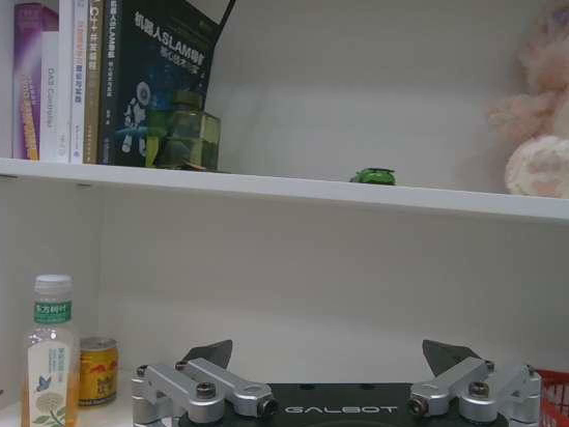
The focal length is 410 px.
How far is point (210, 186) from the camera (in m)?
0.42
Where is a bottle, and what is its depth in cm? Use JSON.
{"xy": [47, 358], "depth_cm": 49.3}
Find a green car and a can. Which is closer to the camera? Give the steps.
Green car: at (373, 176), depth ≈ 44.3 cm
Can: at (96, 371), depth ≈ 58.9 cm
Comparison: 44.3 < 58.9
Answer: green car
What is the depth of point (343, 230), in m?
0.64
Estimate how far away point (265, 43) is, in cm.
63.8
